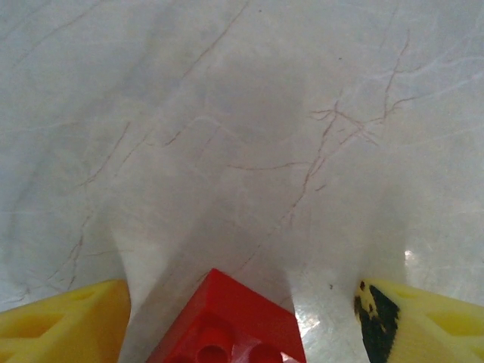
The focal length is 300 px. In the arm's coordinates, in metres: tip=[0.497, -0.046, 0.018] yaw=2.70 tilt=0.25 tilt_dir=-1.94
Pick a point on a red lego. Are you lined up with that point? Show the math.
Red lego: pixel (228, 336)
Going straight down, the gripper lands at: (243, 294)
Gap right in the image ≈ -0.003 m
Gap up in the image ≈ 0.002 m
Image right, in the arm's axes = (cos(yaw), sin(yaw)) = (cos(2.70), sin(2.70)) = (-0.904, 0.427)
Image up, in the arm's axes = (-sin(yaw), cos(yaw)) = (-0.427, -0.904)
Move = gap right × image right + gap up × image up = -0.003 × (-0.904, 0.427) + 0.002 × (-0.427, -0.904) = (0.002, -0.003) m
Target = tip + move = (0.497, -0.046) + (0.002, -0.003) = (0.499, -0.049) m
Distance to move = √(0.002² + (-0.003)²) = 0.004 m
Lined up (within 0.02 m)? 0.004 < 0.02, so yes
